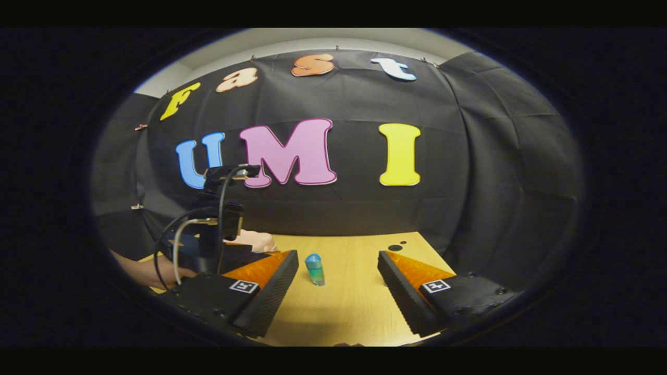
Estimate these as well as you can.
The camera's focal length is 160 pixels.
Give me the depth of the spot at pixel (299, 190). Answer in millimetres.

575 mm.

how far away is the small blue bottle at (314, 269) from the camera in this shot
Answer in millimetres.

332 mm.

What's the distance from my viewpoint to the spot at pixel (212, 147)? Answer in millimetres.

502 mm.

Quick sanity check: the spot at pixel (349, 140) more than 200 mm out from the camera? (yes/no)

Yes.

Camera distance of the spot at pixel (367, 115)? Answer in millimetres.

458 mm.

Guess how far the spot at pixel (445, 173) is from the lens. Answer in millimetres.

519 mm.

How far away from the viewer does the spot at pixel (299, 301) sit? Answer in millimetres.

309 mm.

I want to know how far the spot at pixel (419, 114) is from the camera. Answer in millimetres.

437 mm.

